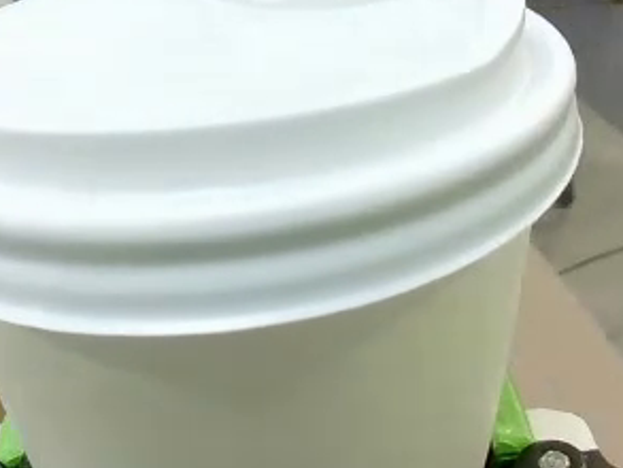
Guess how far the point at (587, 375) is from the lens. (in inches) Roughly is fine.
20
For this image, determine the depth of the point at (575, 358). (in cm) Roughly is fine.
53
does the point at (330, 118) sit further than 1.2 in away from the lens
Yes
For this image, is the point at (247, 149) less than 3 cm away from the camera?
No
